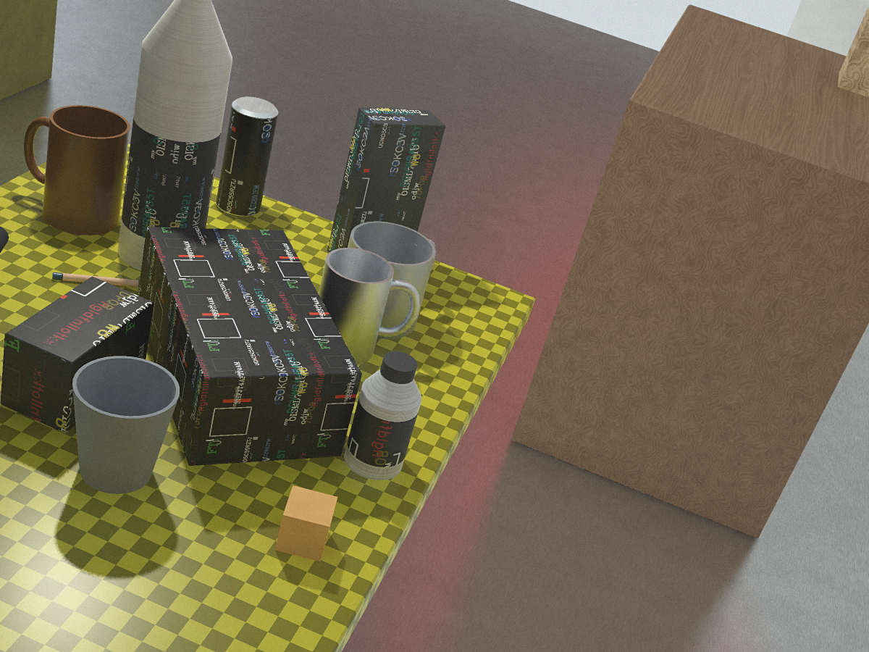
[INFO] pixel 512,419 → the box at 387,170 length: 1.34 m
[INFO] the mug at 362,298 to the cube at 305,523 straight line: 0.29 m
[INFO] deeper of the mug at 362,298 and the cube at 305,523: The mug
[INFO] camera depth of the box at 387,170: 1.28 m
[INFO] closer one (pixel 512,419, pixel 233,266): Pixel 233,266
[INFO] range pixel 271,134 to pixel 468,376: 0.37 m
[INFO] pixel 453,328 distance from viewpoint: 1.29 m
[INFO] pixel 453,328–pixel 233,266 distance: 0.29 m
